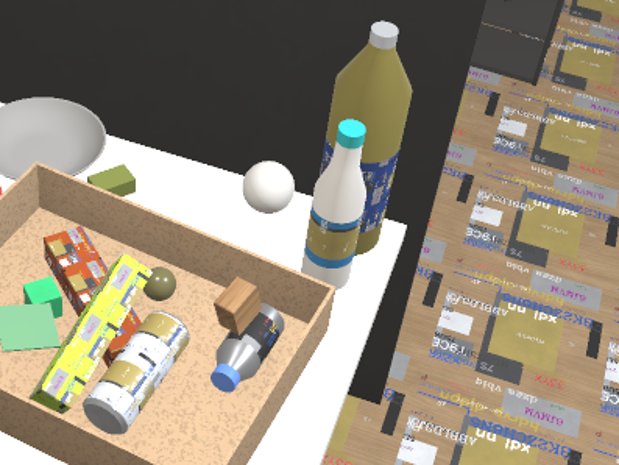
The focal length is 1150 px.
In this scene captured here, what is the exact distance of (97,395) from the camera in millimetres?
1145

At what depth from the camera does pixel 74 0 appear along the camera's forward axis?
1.79 metres

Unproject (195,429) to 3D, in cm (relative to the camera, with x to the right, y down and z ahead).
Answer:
(-12.1, 20.9, 121.9)

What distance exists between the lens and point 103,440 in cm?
111.3

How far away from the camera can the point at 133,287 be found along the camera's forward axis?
4.103 feet

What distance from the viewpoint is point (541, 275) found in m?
2.53

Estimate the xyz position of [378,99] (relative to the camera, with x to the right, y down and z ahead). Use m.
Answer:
(0.076, -0.147, 1.265)

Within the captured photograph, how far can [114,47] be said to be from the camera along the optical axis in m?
1.83

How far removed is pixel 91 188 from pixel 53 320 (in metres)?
0.18

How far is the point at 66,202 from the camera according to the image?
1.39 metres

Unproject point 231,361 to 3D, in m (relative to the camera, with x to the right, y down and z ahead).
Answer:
(-0.084, 0.138, 1.236)

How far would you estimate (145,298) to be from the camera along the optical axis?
4.392ft

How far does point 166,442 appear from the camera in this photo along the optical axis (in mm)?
1203
